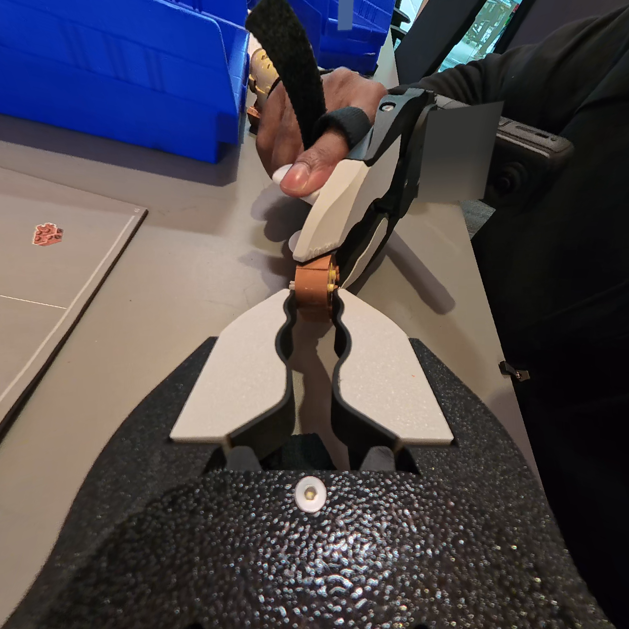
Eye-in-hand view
- Between the surface at 590,8 and the surface at 419,223, which is at greater depth?
- the surface at 590,8
- Work out which of the surface at 195,421 and the surface at 10,509 is closer to the camera.
- Looks like the surface at 195,421.
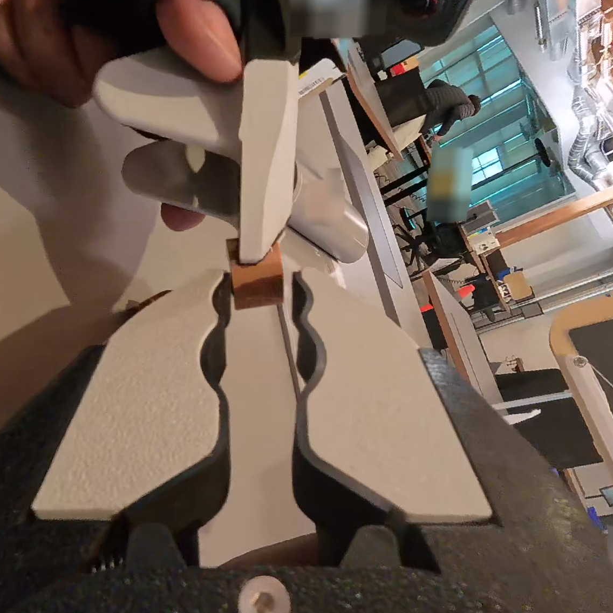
- Between the surface at 67,209 and the surface at 479,475, which is at greater depth?
- the surface at 67,209
- Work out which of the surface at 451,114 and the surface at 81,9 is closer to the camera.
- Looks like the surface at 81,9.
